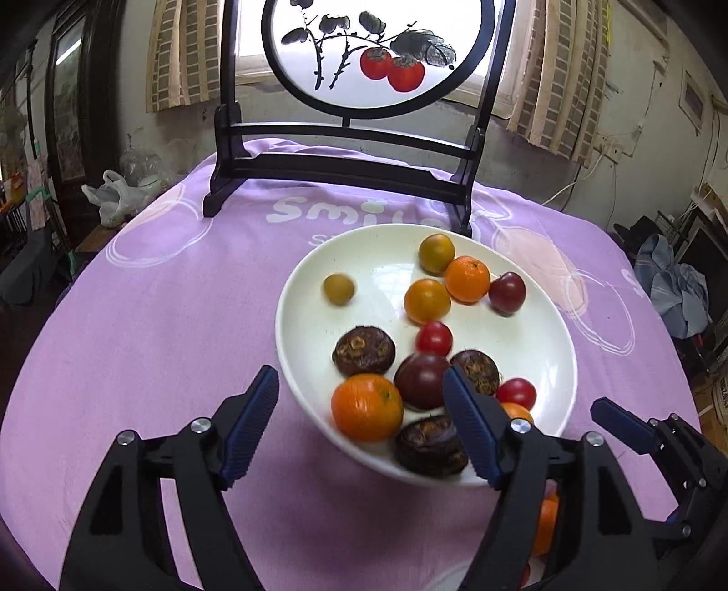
Tell me the distance between the camera and the spot at (586,316). Use centimetres. -> ~26.6 centimetres
the spot at (176,194) vs the spot at (372,373), which is further away -> the spot at (176,194)
Give me the range from the camera to the spot at (157,370). Use centimetres. -> ~17.2 centimetres
Please tell me the depth of the spot at (410,341) as seen from the camera. Use centimetres. -> ~22.1 centimetres
